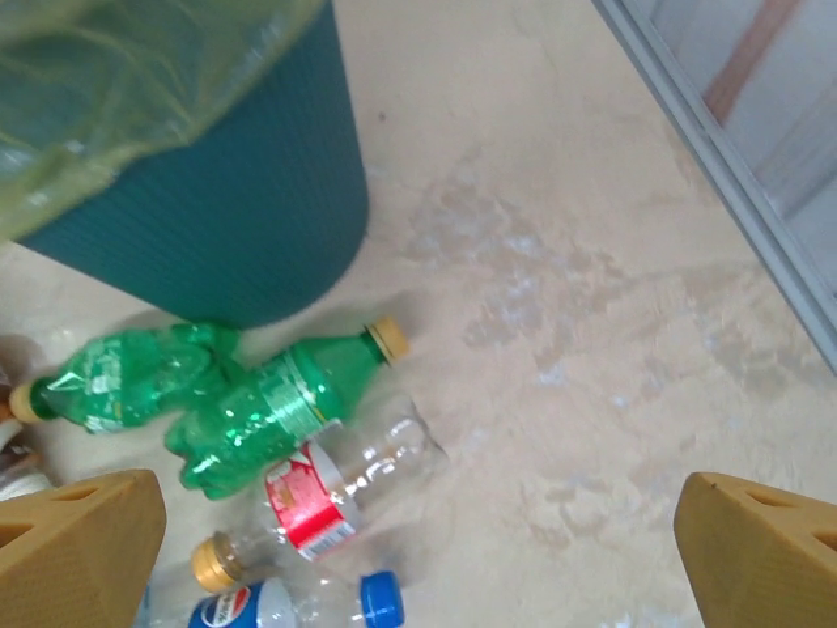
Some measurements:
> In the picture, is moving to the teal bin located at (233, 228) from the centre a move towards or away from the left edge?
towards
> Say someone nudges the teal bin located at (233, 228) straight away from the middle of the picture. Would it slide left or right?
left
